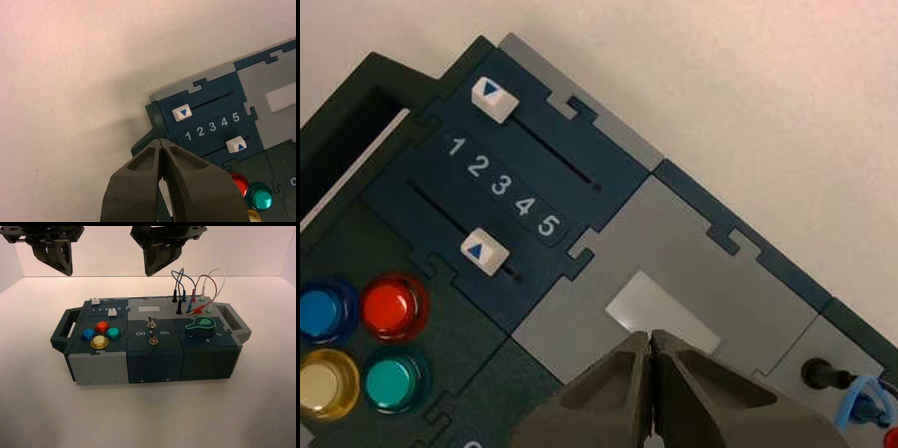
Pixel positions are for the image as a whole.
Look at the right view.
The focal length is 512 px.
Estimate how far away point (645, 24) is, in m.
0.334
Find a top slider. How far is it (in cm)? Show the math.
Pixel: (491, 97)
Edge pixels: (473, 85), (510, 113)
Span in the image = √((510 − 473)² + (113 − 85)²) = 46 px
Actual span ≈ 2.0 cm
Depth = focal length × actual span / span in the image = 512 × 2.0 / 46 = 22.3 cm
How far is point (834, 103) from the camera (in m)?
0.322
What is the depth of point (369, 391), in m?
0.224
